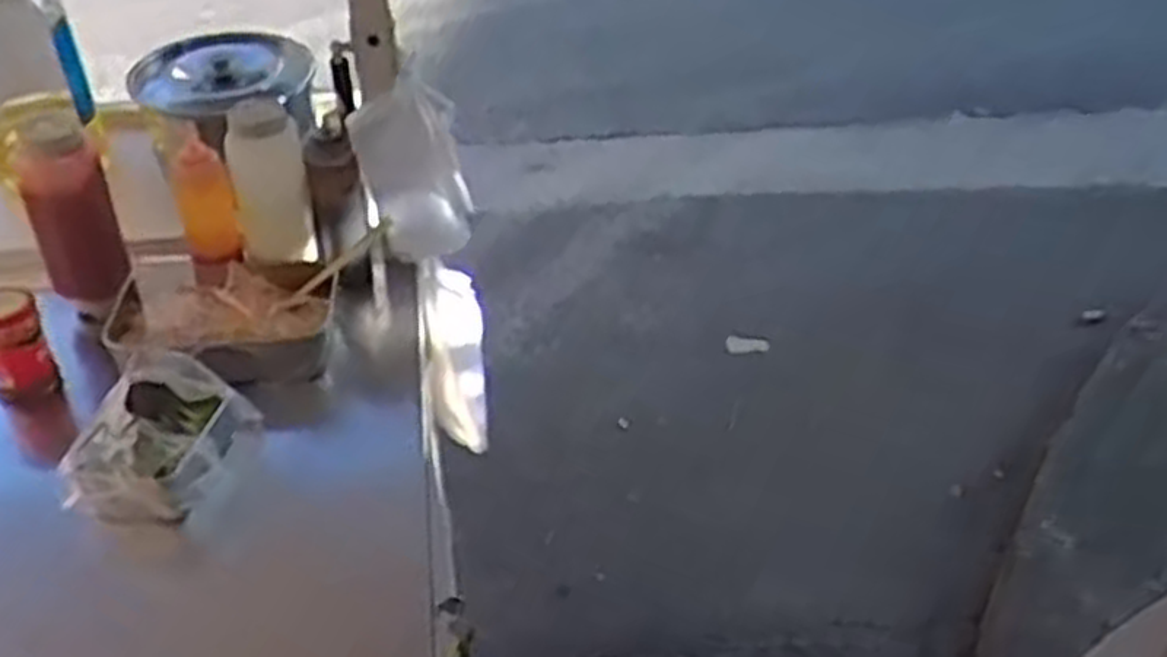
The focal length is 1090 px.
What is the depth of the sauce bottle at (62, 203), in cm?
115.0
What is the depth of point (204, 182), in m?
1.147
